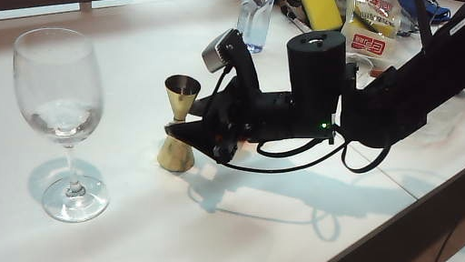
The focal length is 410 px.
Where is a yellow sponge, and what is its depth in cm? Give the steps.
Position in the image: (319, 4)
Edge pixels: (306, 13), (335, 3)
Size in the image = √((335 − 306)² + (13 − 3)²) = 31 px
Real size ≈ 7.2 cm
Depth = focal length × real size / size in the image = 410 × 7.2 / 31 = 95.2 cm
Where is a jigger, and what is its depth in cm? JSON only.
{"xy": [175, 155], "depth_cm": 55.9}
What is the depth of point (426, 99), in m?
0.40
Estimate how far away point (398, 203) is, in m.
0.61
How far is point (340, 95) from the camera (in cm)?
46.6
